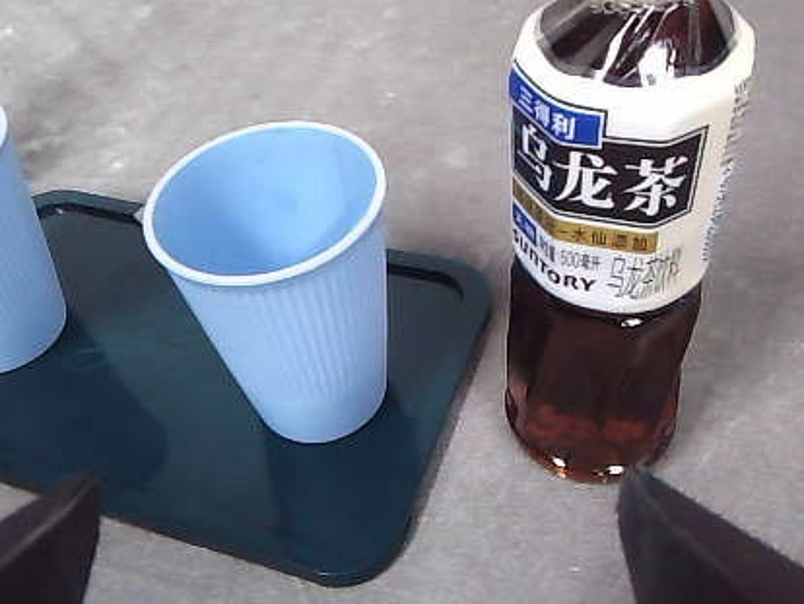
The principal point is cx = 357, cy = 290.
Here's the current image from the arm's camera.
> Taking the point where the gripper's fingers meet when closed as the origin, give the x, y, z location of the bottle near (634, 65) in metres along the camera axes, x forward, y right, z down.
(0.082, 0.063, -0.082)
